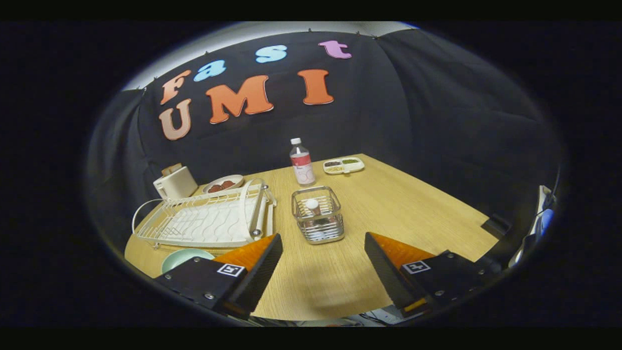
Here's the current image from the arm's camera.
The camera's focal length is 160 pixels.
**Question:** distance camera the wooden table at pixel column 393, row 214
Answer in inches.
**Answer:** 11.7in or so.

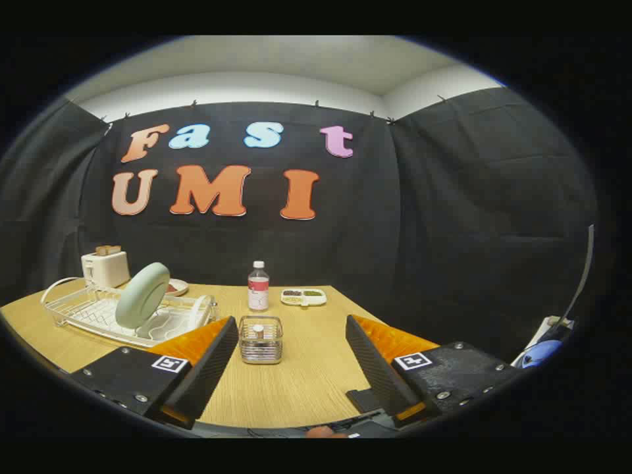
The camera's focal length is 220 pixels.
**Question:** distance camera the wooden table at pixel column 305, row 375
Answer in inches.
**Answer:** 11.3in or so.

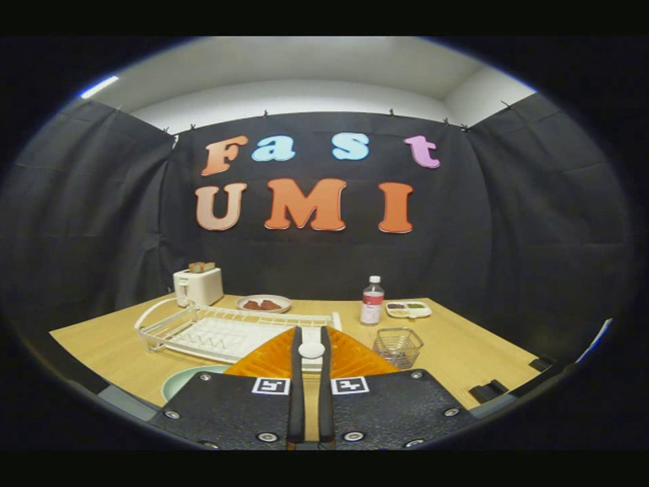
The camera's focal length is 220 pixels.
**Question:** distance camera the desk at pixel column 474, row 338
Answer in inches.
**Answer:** 16.7in or so.

